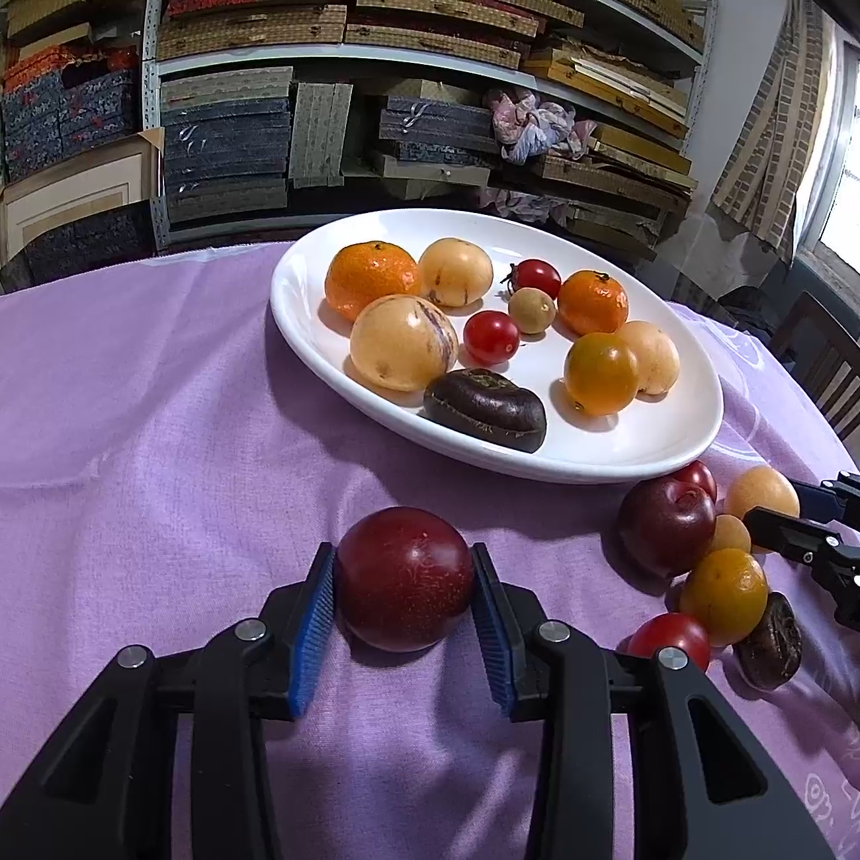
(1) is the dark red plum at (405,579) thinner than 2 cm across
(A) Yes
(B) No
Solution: B
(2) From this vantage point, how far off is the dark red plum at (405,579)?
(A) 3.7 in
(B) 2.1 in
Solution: A
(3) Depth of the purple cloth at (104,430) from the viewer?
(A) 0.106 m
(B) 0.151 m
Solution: B
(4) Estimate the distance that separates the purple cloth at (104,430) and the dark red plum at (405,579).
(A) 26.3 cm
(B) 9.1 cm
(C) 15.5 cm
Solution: C
